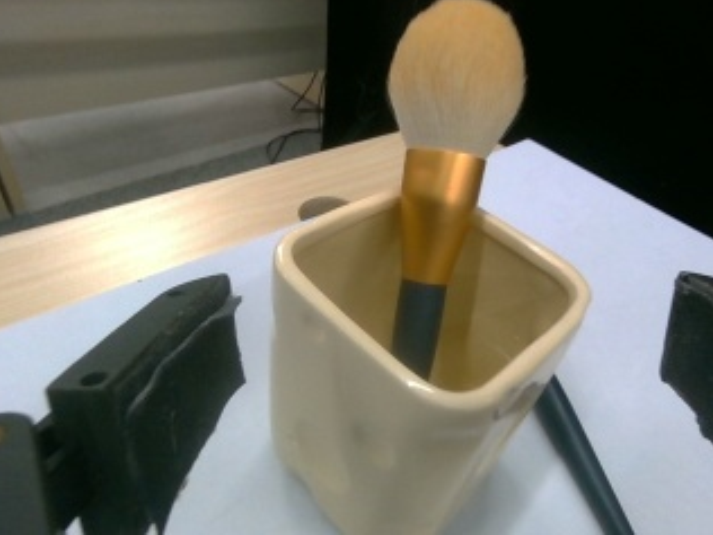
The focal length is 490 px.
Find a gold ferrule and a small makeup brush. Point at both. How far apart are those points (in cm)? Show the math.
Gold ferrule: pixel (441, 170), depth ≈ 15.9 cm
Small makeup brush: pixel (456, 68), depth ≈ 15.2 cm
Gap in the image plane ≈ 3.0 cm
Depth gap = 15.9 - 15.2 = 0.7 cm
Total distance = √(gap in the image plane² + depth gap²) = √(3.0² + 0.7²) = 3.1 cm
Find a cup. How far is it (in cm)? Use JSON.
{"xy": [391, 439], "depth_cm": 13.1}
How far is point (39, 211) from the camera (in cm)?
129.1
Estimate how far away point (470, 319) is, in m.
0.204
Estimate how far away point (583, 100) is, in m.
0.813
